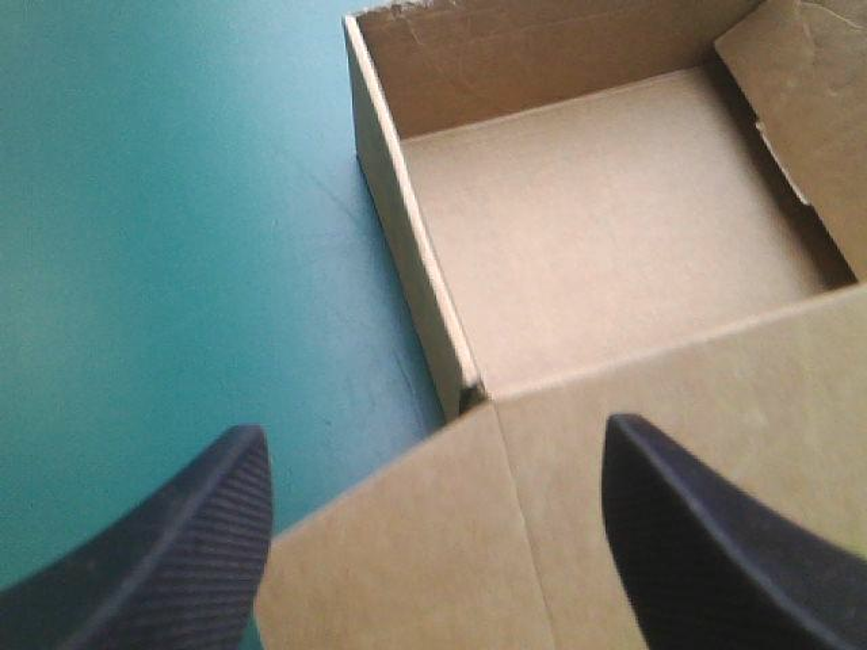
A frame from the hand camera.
Right now, the box at pixel 612,247 is 27.3 cm from the gripper tips.
